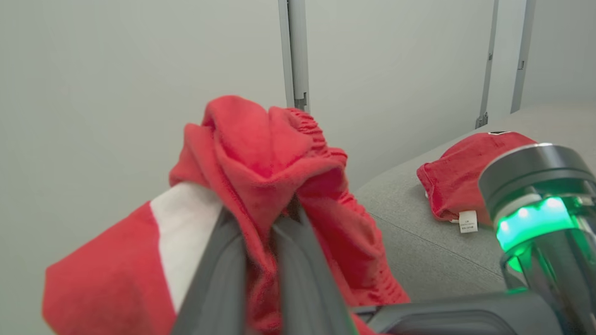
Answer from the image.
Tell me the distance from the camera to pixel (87, 233). No need to be exact. Spell it out. Fifty-four centimetres
Which is farther away in this picture, pixel (148, 82) or pixel (4, 99)? Pixel (148, 82)
Quick check: how far is pixel (318, 71) from pixel (490, 179)? No need to be exact. Spell it out. Seventy centimetres
Depth to pixel (490, 179), please. No need to be exact. Spell it out. Fifteen centimetres
